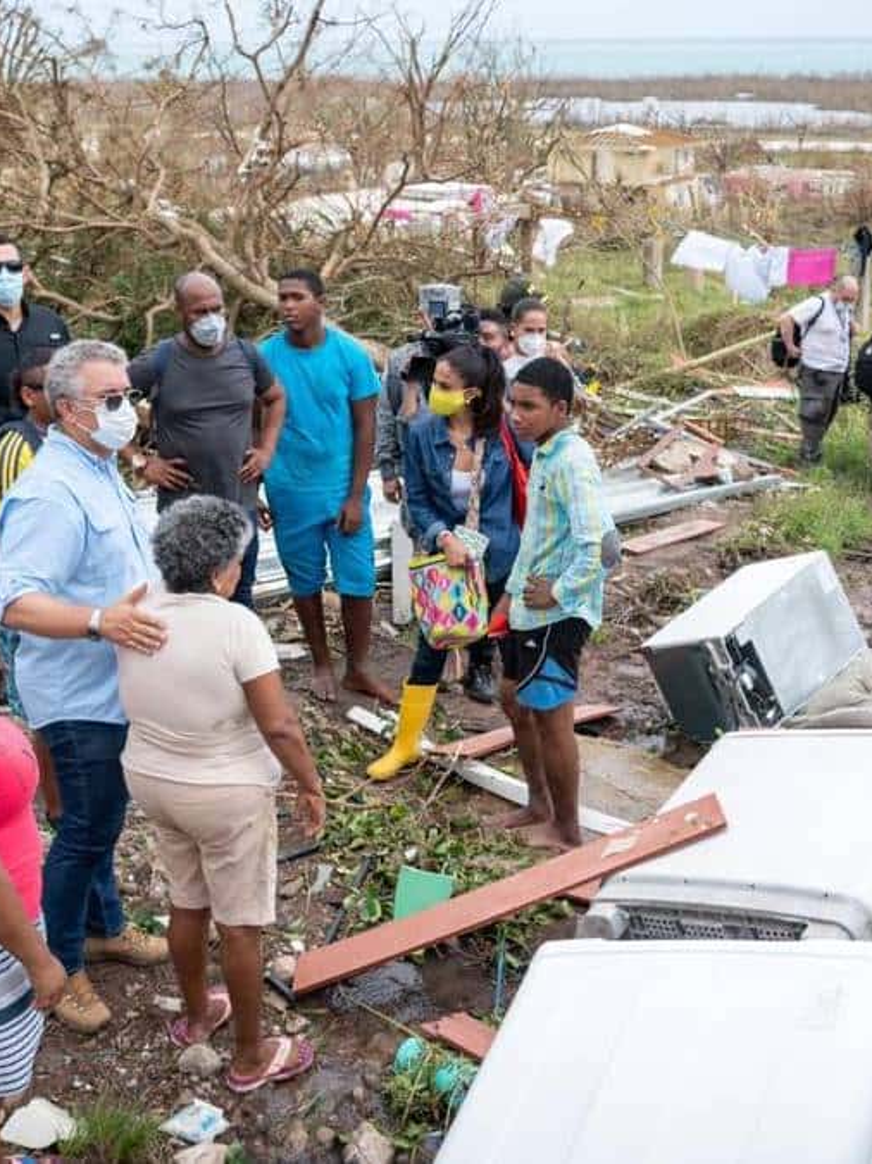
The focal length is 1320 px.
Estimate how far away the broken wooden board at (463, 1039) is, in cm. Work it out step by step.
Edge pixels: (422, 1023), (486, 1054)
True size ≈ 20.0 cm
Apparent size = sqrt((486 - 422)^2 + (1054 - 1023)^2) = 71 px
Depth = focal length * true size / apparent size = 1320 * 20.0 / 71 = 371.8 cm
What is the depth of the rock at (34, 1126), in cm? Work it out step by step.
Edge pixels: (2, 1124), (77, 1124)
True size ≈ 19.0 cm
Apparent size = 77 - 2 = 75 px
Depth = focal length * true size / apparent size = 1320 * 19.0 / 75 = 334.4 cm
